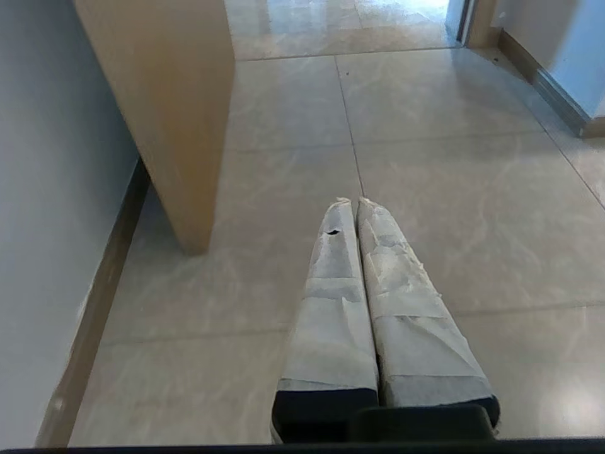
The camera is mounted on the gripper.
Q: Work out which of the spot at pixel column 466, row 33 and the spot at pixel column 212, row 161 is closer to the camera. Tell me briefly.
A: The closer one is the spot at pixel column 212, row 161.
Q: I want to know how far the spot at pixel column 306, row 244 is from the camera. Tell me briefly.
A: 1.00 m from the camera.
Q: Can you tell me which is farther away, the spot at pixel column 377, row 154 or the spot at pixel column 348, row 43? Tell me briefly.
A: Farther: the spot at pixel column 348, row 43
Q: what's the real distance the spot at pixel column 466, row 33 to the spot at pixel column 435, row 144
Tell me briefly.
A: Close to 0.72 m.
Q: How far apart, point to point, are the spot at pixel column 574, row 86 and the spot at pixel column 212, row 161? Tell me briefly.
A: Looks like 1.13 m.
